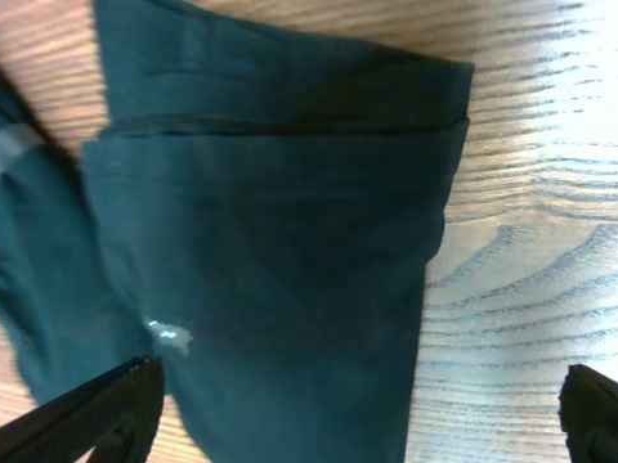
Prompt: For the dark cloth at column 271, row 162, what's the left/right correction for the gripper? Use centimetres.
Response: Left 3 centimetres

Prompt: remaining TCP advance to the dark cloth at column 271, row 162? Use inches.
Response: 3 inches

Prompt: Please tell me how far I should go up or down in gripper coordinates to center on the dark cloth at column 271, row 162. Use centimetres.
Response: Up 3 centimetres

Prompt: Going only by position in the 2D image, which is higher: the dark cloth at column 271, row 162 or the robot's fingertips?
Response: The dark cloth at column 271, row 162

